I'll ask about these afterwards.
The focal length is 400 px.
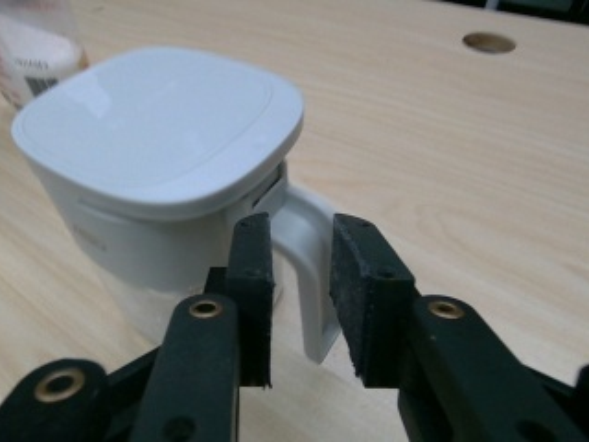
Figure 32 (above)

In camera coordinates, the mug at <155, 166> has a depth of 0.107 m.
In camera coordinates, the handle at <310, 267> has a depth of 0.115 m.
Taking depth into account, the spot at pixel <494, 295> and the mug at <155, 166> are 0.185 m apart.
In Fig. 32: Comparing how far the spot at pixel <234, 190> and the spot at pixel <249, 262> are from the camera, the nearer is the spot at pixel <249, 262>.
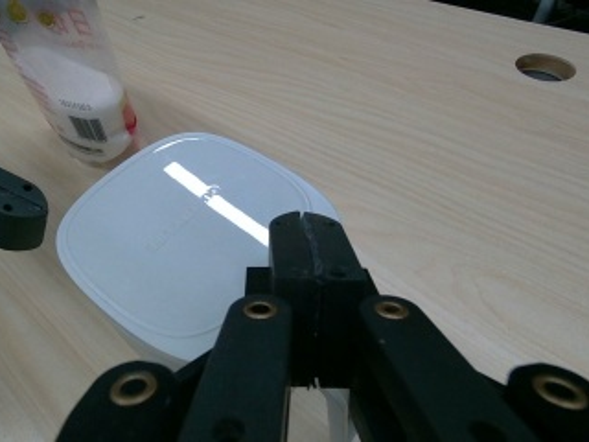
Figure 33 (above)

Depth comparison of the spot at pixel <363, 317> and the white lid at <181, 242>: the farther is the white lid at <181, 242>.
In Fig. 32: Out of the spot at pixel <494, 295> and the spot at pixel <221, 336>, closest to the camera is the spot at pixel <221, 336>.
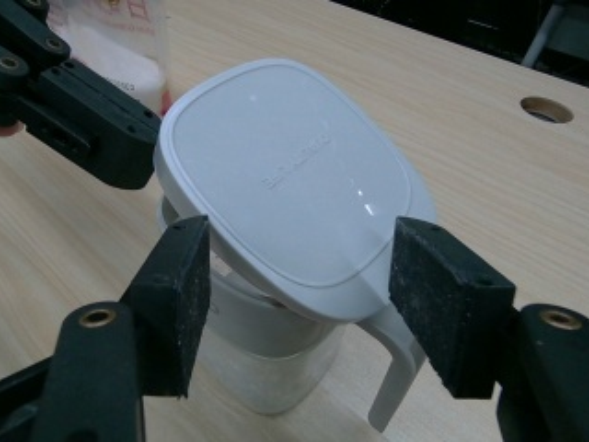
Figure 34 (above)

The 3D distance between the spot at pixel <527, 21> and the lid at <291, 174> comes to 1.972 m.
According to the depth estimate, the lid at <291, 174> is 0.133 m from the camera.
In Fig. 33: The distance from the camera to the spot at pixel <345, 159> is 0.314 m.
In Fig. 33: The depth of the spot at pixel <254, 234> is 0.120 m.
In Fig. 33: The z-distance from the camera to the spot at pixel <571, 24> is 1.536 m.
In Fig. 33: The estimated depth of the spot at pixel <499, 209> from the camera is 0.280 m.
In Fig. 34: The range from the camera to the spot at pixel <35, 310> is 0.218 m.
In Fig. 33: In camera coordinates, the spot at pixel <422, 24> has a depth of 0.447 m.
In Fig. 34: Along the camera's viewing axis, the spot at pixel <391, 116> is 0.387 m out.
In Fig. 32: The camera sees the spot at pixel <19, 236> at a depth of 0.236 m.
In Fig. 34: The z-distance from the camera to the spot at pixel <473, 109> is 0.409 m.
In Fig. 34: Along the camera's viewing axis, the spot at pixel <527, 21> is 1.674 m out.
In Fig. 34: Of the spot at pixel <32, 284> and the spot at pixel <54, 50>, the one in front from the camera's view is the spot at pixel <54, 50>.
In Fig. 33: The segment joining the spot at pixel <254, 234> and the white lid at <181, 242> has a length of 0.022 m.
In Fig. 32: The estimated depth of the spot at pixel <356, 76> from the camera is 0.367 m.
